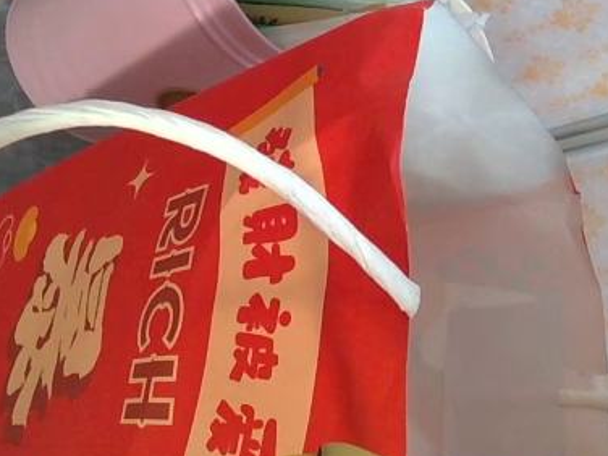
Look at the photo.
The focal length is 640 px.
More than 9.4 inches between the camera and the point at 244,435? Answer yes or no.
no
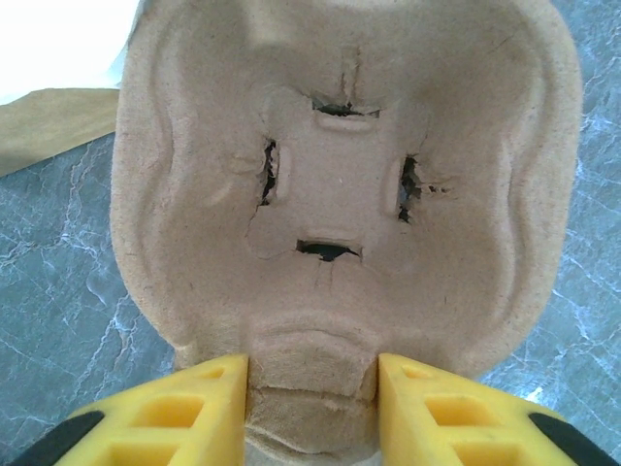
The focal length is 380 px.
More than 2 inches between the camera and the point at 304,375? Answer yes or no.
yes
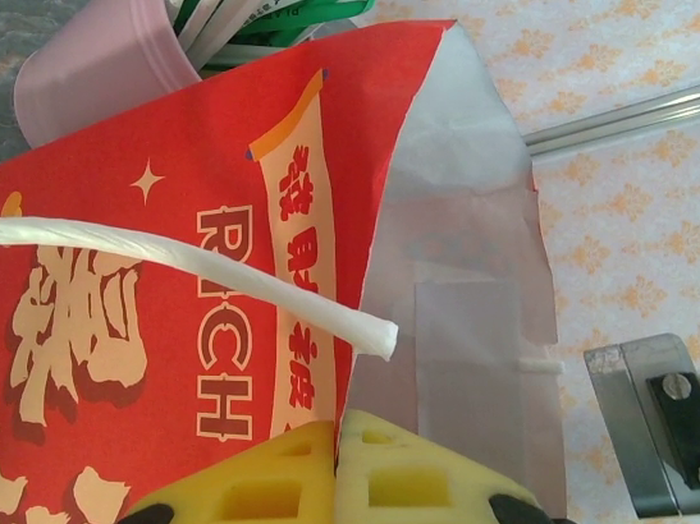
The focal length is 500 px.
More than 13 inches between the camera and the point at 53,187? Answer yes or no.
no
